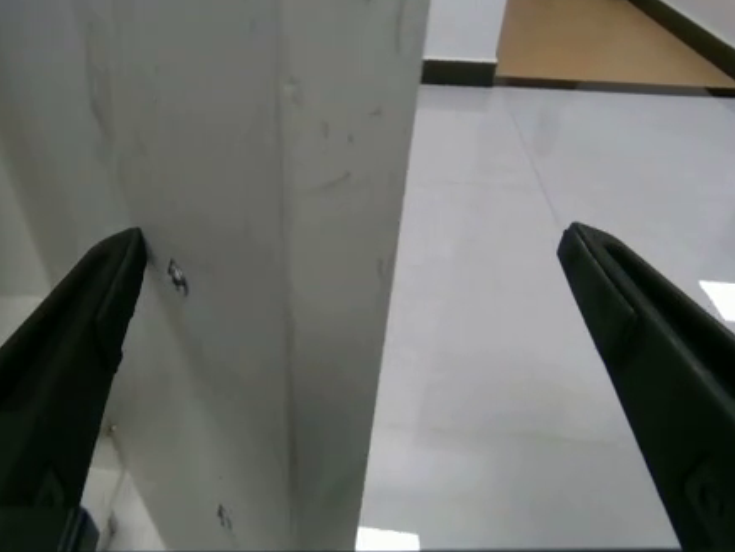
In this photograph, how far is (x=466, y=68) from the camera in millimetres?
1607

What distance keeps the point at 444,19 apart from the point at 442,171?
21.85 inches

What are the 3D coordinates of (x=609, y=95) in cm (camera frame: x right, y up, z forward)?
(68.1, 51.3, 164.0)

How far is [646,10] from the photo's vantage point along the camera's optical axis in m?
2.22

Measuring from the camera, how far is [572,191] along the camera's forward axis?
122.4 centimetres

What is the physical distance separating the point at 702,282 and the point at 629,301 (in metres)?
1.07

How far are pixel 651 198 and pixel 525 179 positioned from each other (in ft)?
0.86

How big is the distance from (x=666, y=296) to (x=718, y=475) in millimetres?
32

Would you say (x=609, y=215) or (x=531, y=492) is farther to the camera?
(x=609, y=215)

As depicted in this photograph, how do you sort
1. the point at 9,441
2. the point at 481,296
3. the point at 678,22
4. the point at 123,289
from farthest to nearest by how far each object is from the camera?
the point at 678,22 → the point at 481,296 → the point at 123,289 → the point at 9,441

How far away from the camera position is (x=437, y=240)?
104.9 centimetres

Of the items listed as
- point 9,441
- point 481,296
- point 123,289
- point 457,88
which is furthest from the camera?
point 457,88

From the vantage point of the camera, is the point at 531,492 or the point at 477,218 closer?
the point at 531,492

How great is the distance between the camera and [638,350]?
0.333 feet

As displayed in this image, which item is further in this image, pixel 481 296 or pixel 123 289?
pixel 481 296

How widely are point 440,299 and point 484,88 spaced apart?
2.965ft

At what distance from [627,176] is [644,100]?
48.2cm

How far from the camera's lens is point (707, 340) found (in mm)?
94

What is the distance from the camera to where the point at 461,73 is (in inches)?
63.45

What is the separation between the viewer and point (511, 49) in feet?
5.82

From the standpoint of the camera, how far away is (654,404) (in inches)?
3.81

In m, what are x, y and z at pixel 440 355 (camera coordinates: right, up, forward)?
(0.107, -0.118, 0.843)

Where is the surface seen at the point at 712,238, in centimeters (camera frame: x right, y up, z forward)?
(66.8, 7.2, 114.1)
